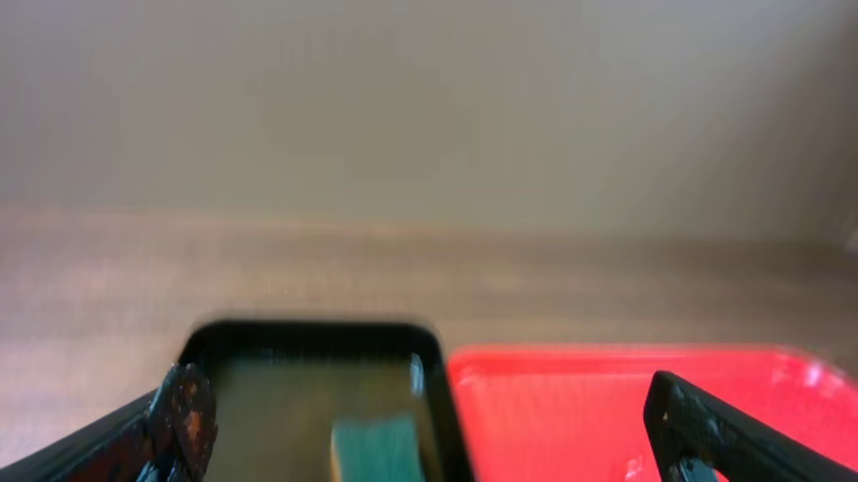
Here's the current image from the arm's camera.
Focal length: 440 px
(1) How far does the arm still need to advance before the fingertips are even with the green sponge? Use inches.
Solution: 4.4
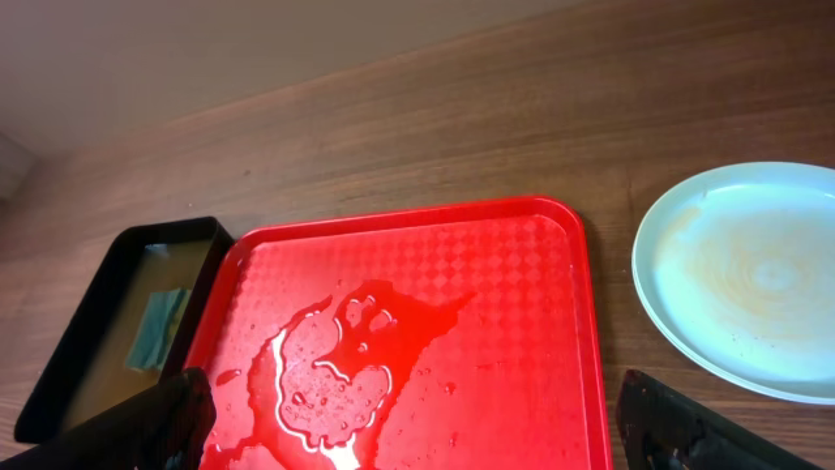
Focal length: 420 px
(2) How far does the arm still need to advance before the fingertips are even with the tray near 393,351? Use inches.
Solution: 9.4
